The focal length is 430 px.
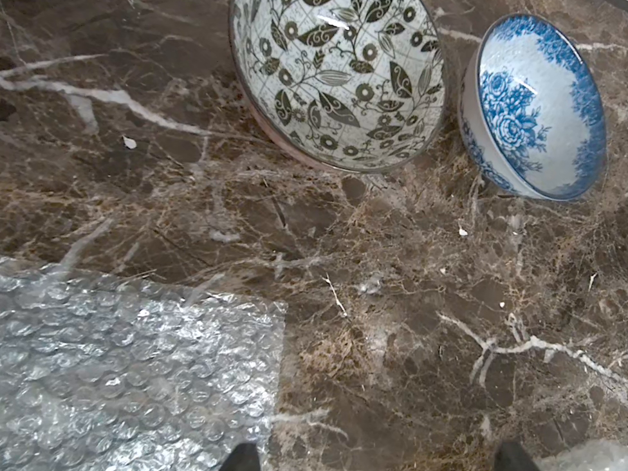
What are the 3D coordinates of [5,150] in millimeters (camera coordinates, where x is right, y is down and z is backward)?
(-132, -35, -209)

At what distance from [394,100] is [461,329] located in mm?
145

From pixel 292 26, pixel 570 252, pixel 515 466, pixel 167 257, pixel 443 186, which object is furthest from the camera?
pixel 570 252

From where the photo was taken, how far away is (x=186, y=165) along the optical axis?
23.3cm

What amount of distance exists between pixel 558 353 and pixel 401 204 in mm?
165

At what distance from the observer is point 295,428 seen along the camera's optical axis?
0.767 ft

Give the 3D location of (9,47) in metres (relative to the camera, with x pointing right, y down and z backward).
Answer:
(-0.135, -0.080, -0.215)

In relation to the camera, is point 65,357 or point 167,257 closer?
point 65,357

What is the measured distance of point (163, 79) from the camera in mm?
236

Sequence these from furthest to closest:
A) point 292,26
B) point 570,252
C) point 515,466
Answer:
point 570,252
point 292,26
point 515,466

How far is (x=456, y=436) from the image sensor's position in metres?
0.266

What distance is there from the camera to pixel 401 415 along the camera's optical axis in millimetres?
255

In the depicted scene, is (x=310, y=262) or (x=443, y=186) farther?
(x=443, y=186)

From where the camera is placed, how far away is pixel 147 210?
22.5 cm

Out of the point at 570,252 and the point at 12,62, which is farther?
the point at 570,252

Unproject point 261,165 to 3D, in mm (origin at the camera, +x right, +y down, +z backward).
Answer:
(-27, -37, -247)

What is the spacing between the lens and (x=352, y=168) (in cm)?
20.2

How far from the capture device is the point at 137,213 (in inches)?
8.80

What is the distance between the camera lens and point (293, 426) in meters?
0.234

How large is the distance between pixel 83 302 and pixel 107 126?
0.257 ft

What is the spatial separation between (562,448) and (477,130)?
22.6 centimetres

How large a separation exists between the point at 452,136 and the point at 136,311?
8.66 inches

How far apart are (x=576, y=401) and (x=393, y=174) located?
8.46 inches
